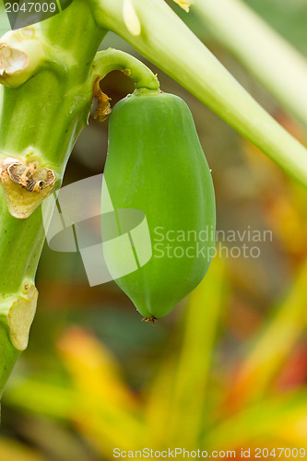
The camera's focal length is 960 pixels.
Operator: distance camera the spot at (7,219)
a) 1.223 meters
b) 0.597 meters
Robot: b
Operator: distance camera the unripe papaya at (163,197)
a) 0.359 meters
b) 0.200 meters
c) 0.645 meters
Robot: c
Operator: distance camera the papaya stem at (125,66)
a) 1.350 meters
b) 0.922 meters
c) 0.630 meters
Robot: c
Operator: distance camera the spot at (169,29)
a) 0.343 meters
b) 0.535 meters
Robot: b
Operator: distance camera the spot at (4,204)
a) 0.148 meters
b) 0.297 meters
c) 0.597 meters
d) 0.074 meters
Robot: c
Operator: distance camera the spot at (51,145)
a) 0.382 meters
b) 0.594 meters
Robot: b
